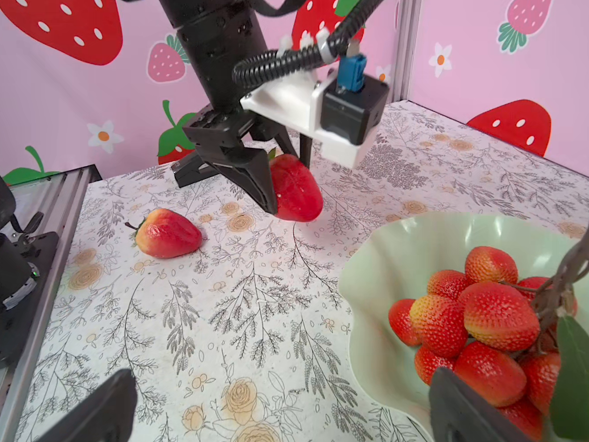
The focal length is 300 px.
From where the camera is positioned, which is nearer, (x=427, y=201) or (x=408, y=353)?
(x=408, y=353)

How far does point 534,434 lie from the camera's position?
0.191m

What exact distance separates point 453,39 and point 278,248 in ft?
1.813

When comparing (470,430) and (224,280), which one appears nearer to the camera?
(470,430)

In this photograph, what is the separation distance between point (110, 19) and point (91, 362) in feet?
1.639

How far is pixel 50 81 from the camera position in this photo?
494mm

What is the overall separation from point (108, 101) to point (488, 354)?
2.137ft

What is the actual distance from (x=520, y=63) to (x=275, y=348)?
0.577m

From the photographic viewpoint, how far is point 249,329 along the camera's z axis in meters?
0.296

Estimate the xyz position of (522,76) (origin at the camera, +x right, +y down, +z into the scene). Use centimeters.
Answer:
(38.0, -22.7, 51.3)

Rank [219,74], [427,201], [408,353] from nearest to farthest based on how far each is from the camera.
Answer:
1. [219,74]
2. [408,353]
3. [427,201]

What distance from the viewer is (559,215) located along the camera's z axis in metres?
0.384

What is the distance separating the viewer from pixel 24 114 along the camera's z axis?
504 millimetres

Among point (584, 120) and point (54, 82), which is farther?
point (54, 82)

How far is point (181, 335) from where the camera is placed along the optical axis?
295 mm

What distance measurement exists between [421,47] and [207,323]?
0.706 metres

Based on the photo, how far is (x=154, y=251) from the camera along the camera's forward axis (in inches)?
14.10

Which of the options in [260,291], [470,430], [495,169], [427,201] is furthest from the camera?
[495,169]

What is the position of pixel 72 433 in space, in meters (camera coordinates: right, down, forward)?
(-0.051, 0.045, 0.067)

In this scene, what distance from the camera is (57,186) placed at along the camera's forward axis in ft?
1.755

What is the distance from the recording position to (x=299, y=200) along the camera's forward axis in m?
0.260

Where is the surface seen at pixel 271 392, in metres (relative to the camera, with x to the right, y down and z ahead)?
(-0.020, 0.132, 0.251)

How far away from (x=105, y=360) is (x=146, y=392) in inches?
2.36
